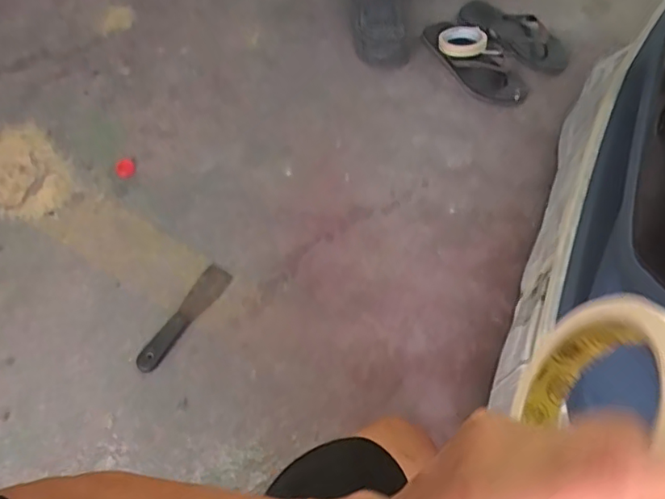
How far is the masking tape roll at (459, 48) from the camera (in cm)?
113.0
